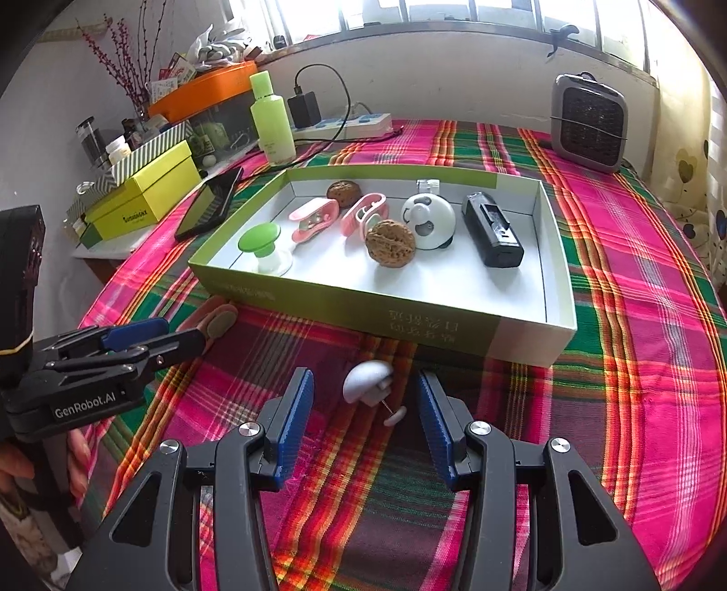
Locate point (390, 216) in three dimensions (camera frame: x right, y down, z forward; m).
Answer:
(0.025, -0.073, 0.222)

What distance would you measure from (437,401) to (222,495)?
0.244ft

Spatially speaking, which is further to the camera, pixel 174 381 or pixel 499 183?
pixel 499 183

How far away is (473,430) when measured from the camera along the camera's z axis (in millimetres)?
75

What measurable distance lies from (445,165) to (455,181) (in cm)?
8.4

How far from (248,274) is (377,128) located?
1.160 feet

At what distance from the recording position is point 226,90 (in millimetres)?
400

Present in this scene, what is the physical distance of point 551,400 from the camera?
109 millimetres

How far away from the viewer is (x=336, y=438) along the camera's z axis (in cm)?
12.1

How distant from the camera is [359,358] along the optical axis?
0.15m

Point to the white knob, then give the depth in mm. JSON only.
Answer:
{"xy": [369, 387], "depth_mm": 113}

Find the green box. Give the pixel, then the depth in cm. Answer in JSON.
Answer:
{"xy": [409, 314], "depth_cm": 12.5}

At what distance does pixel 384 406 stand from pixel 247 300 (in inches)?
4.51

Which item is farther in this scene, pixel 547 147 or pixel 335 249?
pixel 547 147

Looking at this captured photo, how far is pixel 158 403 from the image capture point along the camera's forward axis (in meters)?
0.15

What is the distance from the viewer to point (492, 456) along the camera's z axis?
63 millimetres

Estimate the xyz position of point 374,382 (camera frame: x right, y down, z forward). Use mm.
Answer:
(6, 32, 113)

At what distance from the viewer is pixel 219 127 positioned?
46.2 cm

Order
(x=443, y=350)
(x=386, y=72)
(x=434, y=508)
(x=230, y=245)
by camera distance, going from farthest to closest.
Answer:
(x=386, y=72)
(x=230, y=245)
(x=443, y=350)
(x=434, y=508)
